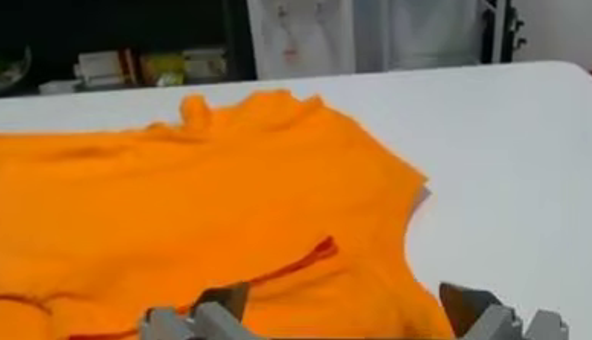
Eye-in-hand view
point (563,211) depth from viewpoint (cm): 32.8
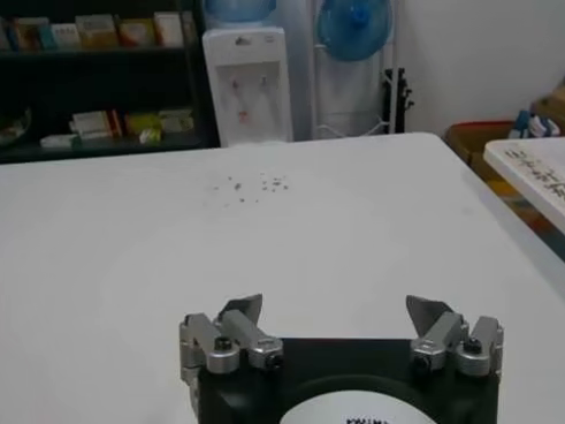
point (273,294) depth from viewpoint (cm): 35.3
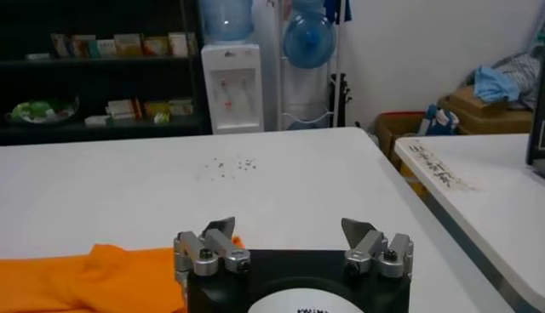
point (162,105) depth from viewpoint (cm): 177.3
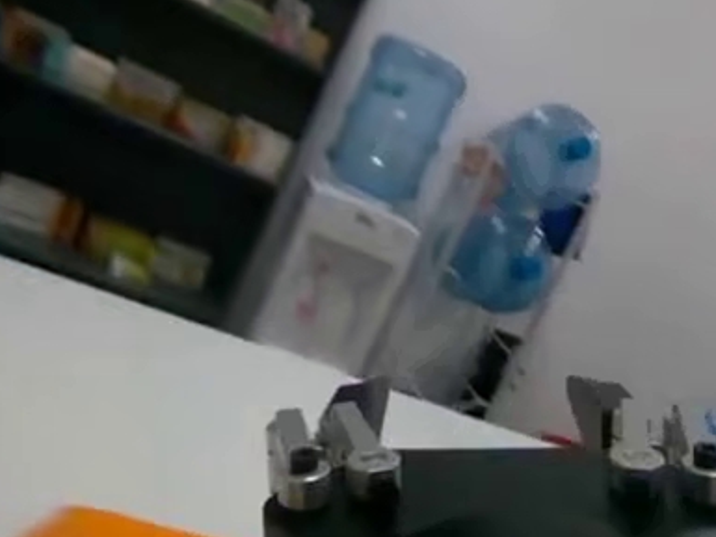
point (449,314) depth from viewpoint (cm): 202.9
